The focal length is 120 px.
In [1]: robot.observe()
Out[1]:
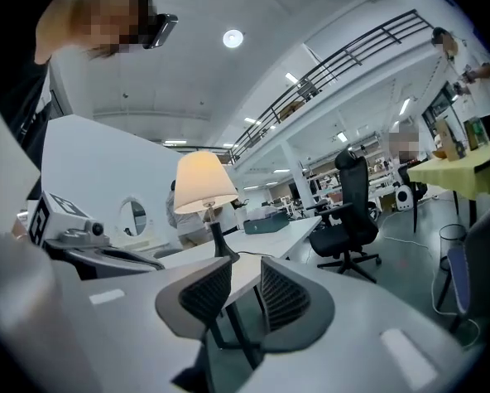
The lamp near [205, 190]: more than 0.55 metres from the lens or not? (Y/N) N
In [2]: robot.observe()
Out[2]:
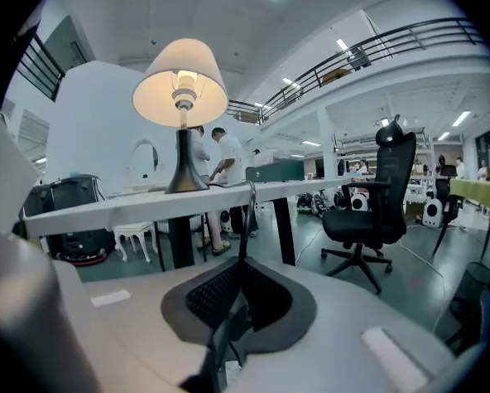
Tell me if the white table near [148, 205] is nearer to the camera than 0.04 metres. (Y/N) N
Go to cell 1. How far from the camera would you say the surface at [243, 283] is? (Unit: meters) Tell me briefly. 0.23 metres.
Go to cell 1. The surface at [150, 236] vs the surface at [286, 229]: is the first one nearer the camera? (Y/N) N
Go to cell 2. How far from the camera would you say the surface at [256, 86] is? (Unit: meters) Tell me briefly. About 4.21 metres from the camera.
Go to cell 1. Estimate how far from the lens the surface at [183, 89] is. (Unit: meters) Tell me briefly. Close to 3.72 metres.
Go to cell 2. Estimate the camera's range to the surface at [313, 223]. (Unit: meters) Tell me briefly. Around 1.87 metres.
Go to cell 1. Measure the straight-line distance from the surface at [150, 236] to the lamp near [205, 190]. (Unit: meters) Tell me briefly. Looks like 2.05 metres.
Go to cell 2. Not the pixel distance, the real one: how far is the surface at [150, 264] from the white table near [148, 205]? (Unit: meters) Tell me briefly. About 1.59 metres, straight-line.
